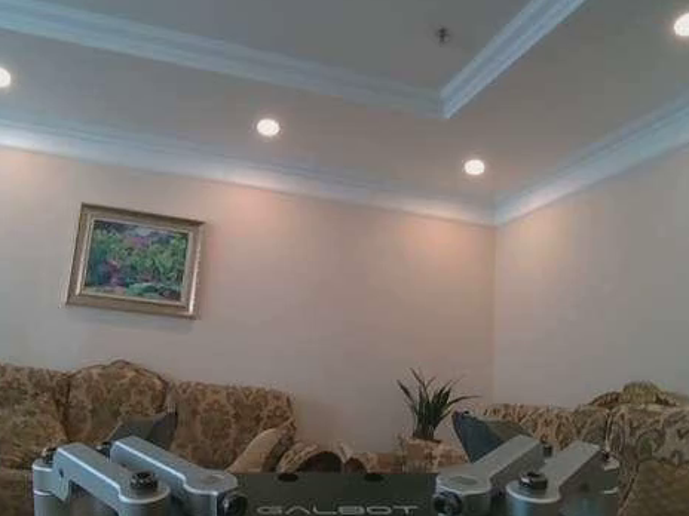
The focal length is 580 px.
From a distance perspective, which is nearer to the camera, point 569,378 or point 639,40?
point 639,40

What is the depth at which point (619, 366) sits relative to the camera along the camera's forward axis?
3129 millimetres

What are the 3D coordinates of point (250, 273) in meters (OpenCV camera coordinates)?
(-0.606, 0.101, 3.681)

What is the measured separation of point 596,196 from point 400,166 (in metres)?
1.186

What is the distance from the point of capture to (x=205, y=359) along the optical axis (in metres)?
3.461

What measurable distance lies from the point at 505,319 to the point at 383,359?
0.919 meters

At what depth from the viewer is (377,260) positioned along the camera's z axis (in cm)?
402.6

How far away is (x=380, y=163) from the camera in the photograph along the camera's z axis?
3874 millimetres

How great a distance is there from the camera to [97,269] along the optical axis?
3.349 m

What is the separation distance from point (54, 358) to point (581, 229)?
10.440ft

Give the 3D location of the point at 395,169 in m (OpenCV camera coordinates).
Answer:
(0.334, -0.588, 3.974)

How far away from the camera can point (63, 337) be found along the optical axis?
125.90 inches

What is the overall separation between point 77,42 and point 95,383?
1730 mm

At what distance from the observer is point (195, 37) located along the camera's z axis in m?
2.810

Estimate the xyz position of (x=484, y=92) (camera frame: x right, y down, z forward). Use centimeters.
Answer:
(69.2, -82.4, 301.4)

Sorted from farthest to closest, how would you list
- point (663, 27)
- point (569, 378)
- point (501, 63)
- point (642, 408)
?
point (569, 378), point (501, 63), point (663, 27), point (642, 408)

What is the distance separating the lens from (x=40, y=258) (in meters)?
3.250

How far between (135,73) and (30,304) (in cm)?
144.9

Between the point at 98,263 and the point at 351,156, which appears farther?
the point at 351,156

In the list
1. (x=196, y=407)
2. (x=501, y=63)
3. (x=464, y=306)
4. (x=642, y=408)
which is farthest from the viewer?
(x=464, y=306)

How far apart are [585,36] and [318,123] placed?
1.418 m

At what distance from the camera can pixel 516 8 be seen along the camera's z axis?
8.407 feet

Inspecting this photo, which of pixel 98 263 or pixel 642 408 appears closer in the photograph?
pixel 642 408
